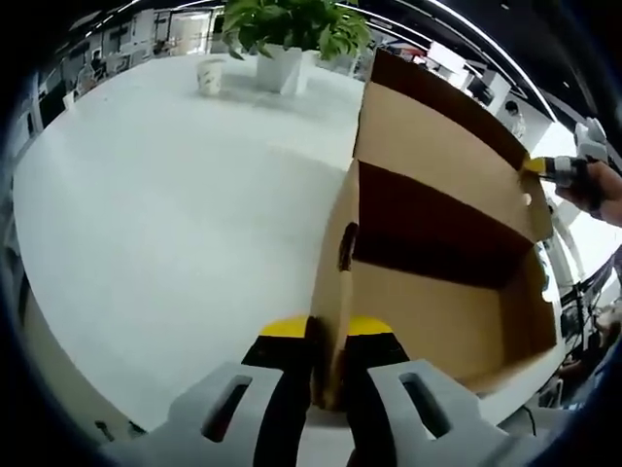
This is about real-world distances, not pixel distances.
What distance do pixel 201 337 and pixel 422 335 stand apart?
19.7 cm

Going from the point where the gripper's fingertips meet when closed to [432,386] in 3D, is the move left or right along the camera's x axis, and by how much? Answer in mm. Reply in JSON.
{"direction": "right", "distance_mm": 39}

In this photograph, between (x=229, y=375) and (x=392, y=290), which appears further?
(x=392, y=290)

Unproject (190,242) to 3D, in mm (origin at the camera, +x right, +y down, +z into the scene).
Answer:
(-118, 14, 161)

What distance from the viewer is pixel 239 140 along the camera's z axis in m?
0.266

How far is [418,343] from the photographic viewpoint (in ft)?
0.523

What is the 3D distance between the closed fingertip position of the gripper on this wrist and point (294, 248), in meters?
0.075

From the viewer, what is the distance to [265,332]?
0.083 meters

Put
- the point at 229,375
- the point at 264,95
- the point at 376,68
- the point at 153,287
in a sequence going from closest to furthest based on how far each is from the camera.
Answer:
the point at 229,375, the point at 153,287, the point at 376,68, the point at 264,95

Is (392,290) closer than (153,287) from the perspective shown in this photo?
No

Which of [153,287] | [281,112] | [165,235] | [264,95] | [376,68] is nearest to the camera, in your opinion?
[153,287]

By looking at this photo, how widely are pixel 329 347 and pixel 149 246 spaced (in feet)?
0.591

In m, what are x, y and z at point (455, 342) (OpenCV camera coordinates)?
(0.150, 0.128, 0.165)

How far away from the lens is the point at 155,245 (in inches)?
5.79

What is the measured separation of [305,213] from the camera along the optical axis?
0.218m

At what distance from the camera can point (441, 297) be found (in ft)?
0.648

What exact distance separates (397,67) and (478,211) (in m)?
0.184

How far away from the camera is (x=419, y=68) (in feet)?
0.560

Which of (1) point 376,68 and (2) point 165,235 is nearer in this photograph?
(2) point 165,235

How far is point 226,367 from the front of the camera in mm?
56

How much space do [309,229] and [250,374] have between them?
16.0cm

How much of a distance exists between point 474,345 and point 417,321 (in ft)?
0.349

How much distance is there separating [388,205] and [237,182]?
16.3 cm

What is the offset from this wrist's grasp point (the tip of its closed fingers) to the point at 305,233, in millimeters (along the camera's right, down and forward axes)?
(-11, -45, 79)

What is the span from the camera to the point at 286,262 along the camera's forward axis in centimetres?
17.9

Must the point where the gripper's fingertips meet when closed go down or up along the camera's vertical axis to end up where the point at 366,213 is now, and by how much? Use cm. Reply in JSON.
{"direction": "up", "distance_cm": 6.3}

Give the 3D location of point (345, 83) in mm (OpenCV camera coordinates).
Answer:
(101, -566, 665)
